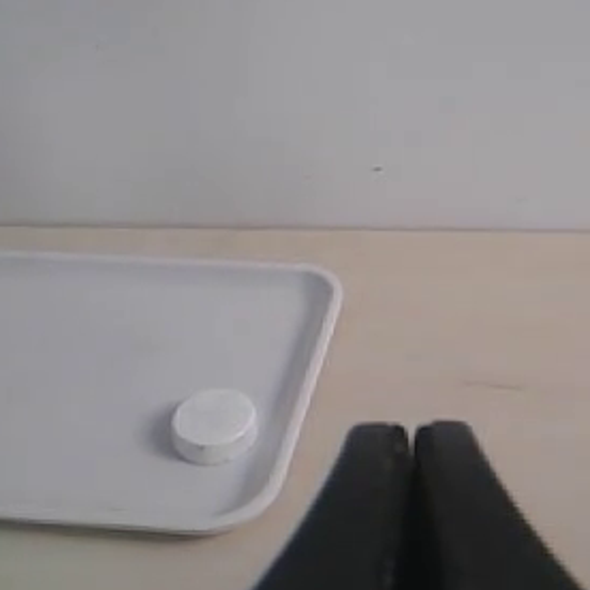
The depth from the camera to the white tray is 0.552 m.
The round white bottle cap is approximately 0.040 m in width.
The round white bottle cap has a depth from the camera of 0.506 m.
